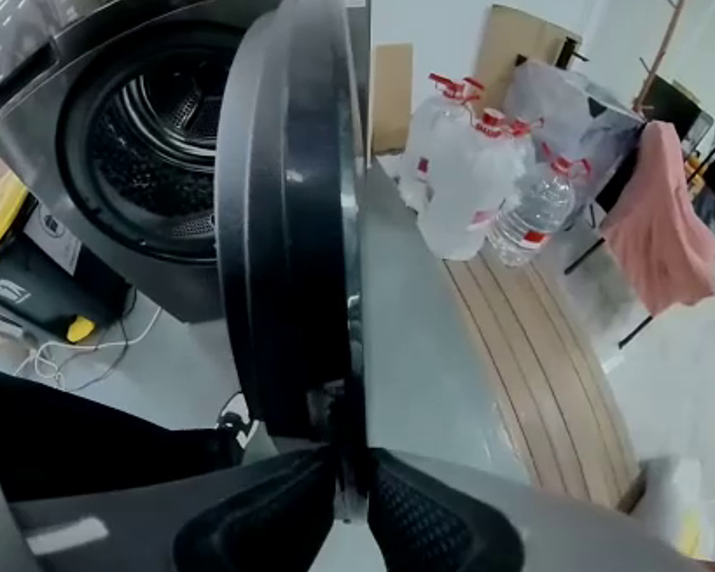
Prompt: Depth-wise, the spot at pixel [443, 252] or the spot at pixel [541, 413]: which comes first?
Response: the spot at pixel [541, 413]

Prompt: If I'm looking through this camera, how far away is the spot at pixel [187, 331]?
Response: ~733mm

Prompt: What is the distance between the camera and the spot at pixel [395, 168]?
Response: ~1159mm

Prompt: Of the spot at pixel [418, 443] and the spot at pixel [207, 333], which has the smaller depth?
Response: the spot at pixel [418, 443]

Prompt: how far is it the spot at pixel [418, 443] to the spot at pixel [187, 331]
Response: ~748mm

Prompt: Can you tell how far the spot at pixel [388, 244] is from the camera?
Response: ~914mm

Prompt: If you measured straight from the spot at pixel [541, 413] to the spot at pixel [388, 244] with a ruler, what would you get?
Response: ~773mm

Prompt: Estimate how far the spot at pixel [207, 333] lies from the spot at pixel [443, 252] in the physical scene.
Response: ~863mm

